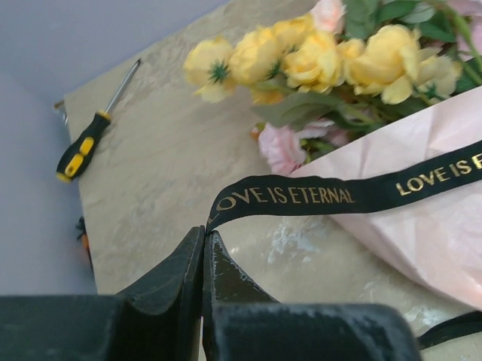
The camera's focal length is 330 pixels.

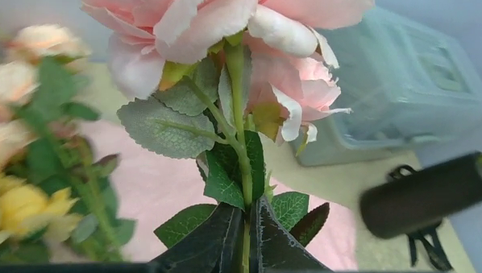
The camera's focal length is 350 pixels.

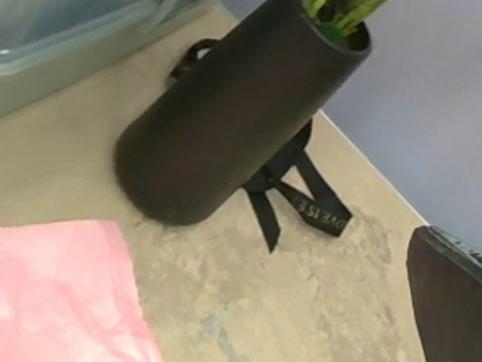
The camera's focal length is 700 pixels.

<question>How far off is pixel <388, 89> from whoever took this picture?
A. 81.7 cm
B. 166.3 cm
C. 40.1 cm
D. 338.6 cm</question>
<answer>A</answer>
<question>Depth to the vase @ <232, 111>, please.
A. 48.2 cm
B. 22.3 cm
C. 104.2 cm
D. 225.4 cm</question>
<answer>A</answer>
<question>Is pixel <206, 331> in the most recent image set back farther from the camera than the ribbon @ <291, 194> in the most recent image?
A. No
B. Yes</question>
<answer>A</answer>
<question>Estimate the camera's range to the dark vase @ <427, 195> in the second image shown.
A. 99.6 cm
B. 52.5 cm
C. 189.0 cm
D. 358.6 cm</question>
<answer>B</answer>
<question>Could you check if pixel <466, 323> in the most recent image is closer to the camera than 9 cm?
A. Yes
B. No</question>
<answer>B</answer>
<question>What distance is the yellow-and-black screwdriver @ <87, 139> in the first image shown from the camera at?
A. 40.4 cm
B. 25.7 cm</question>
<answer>A</answer>
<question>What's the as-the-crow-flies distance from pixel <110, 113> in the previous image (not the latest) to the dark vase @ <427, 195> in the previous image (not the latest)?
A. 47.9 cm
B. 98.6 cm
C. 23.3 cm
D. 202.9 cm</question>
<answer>A</answer>
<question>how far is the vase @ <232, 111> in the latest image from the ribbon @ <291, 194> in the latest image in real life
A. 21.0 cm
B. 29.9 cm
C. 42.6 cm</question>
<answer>A</answer>
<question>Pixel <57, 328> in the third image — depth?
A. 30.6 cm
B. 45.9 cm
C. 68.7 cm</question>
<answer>B</answer>
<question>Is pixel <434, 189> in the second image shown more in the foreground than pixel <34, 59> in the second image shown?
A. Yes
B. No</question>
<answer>B</answer>
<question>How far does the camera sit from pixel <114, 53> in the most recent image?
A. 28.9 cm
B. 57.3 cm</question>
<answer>B</answer>
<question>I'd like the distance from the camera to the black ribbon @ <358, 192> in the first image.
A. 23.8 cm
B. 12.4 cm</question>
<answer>A</answer>
